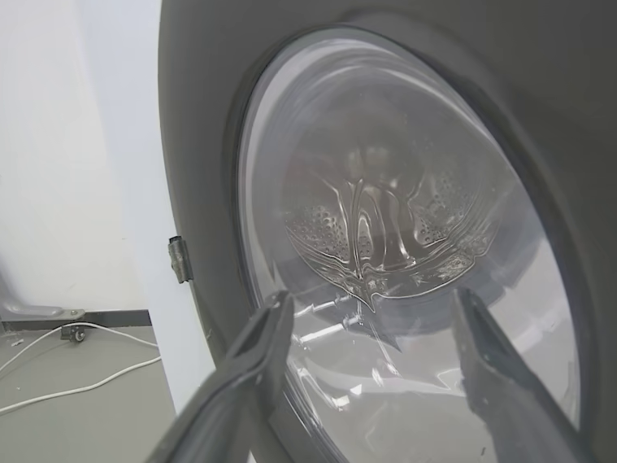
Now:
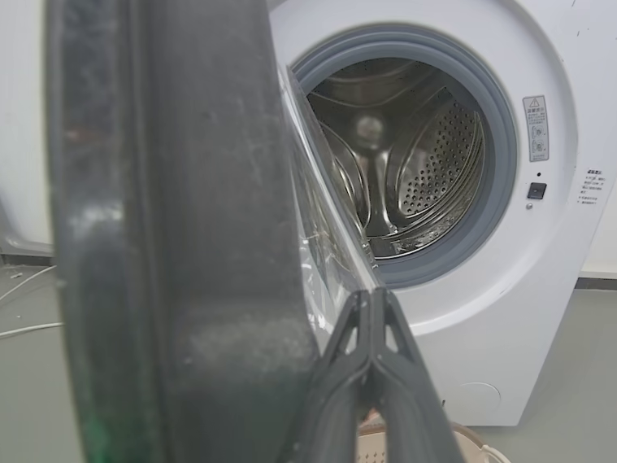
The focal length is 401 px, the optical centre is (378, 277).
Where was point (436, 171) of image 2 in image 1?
[450, 194]
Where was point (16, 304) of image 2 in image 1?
[16, 374]
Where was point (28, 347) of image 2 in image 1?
[28, 423]
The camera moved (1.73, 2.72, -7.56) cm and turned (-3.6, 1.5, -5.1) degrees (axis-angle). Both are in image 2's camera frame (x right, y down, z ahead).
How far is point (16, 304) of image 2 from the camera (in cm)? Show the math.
Same point in image 1: (16, 374)
Lens distortion: too large to triangulate
Depth by eye ≈ 99.4 cm
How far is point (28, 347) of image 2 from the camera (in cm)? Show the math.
Same point in image 1: (28, 423)
Lens distortion: too large to triangulate
Depth by eye ≈ 87.1 cm
